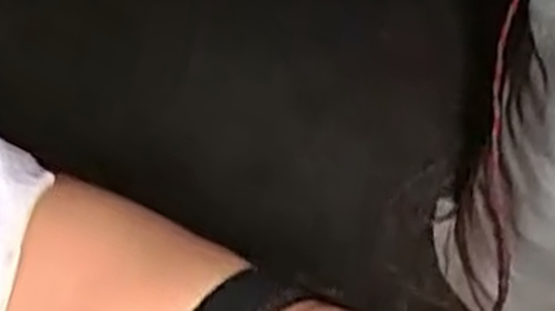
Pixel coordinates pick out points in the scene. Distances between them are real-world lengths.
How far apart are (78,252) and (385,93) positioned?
43.07 inches

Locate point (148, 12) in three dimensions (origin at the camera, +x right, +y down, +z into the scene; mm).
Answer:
(-186, -208, 1513)

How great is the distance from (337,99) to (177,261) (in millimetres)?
1139

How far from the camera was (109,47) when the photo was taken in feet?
5.10

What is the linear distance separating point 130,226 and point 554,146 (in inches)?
25.27

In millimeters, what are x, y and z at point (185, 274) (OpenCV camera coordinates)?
(-27, 35, 312)

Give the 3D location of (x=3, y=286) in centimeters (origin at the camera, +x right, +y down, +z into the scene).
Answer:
(-8.3, 4.0, 32.5)

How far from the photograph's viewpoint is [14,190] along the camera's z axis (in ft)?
1.08

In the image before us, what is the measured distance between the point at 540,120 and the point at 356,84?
1.759ft

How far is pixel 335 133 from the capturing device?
57.47 inches

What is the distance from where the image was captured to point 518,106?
0.93 meters

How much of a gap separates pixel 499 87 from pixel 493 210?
0.15 meters

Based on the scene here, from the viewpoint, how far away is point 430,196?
54.81 inches

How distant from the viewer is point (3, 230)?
0.32 meters

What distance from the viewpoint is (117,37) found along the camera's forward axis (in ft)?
5.06

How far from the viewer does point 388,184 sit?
56.55 inches

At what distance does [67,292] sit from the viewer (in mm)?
324
